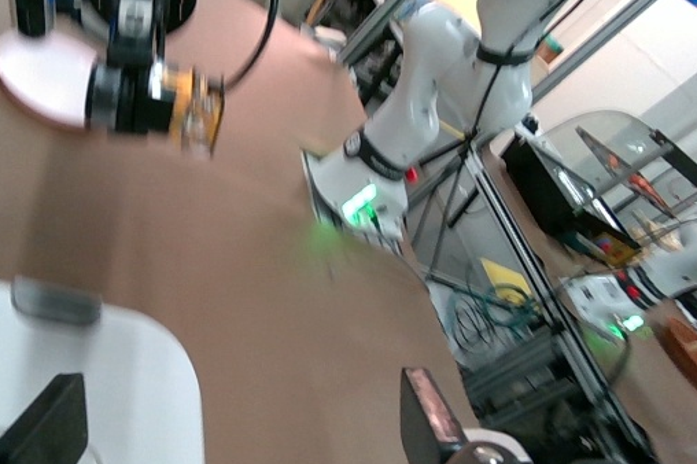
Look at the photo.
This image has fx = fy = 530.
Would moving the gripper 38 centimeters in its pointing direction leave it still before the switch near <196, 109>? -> Nope
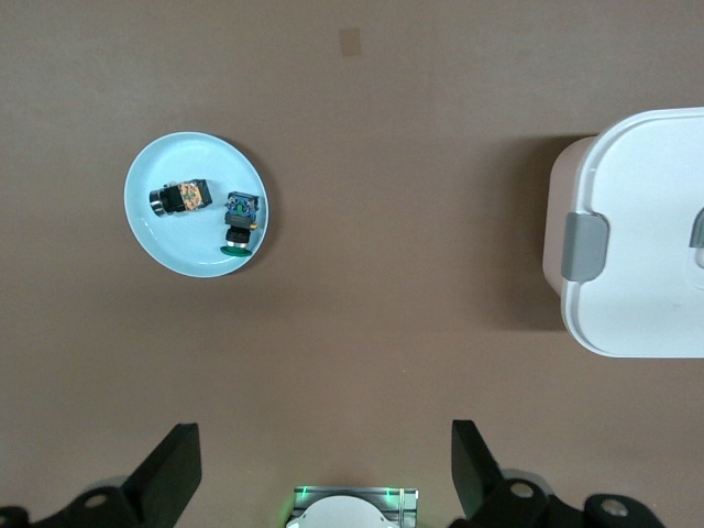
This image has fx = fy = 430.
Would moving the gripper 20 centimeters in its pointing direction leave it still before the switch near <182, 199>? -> Yep
